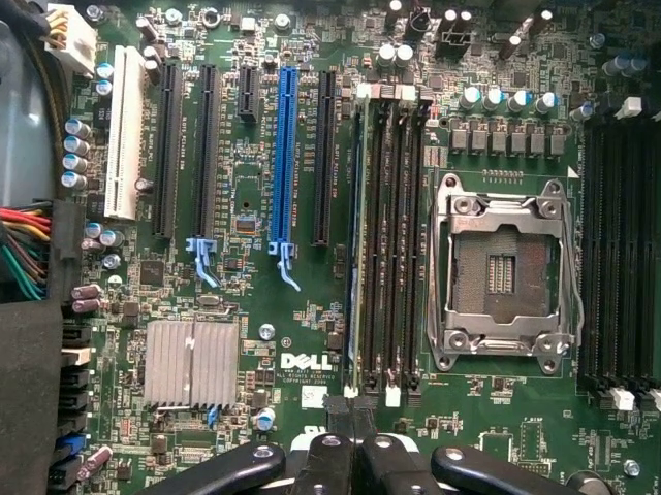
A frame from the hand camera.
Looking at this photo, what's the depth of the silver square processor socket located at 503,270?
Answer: It's 214 millimetres away.
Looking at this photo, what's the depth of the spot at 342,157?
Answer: It's 216 millimetres away.
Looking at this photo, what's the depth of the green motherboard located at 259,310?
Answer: It's 213 millimetres away.
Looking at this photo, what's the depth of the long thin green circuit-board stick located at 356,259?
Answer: It's 194 millimetres away.
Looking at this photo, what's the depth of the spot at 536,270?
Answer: It's 213 millimetres away.
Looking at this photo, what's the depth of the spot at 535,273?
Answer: It's 213 millimetres away.
